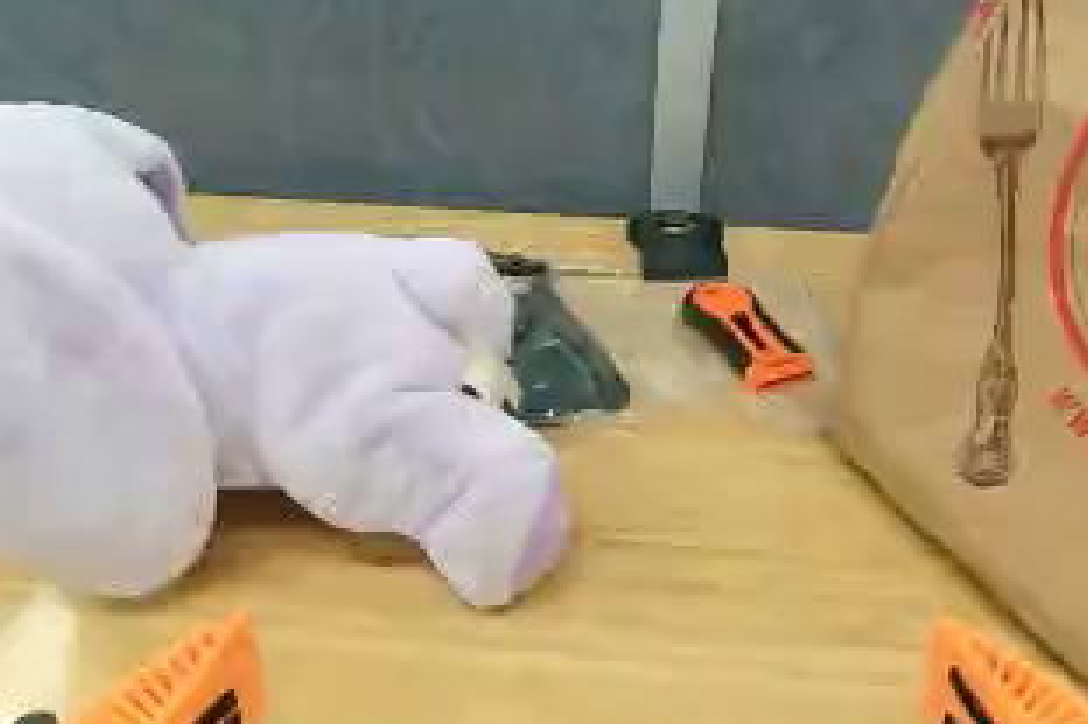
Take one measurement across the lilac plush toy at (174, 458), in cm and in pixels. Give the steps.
True size ≈ 15.9 cm
Opposite edges: (127, 593), (251, 240)
Apparent size = √((251 − 127)² + (593 − 240)²) = 374 px
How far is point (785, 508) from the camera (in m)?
0.433
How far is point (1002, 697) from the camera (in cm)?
15.1
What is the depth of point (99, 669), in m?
0.356
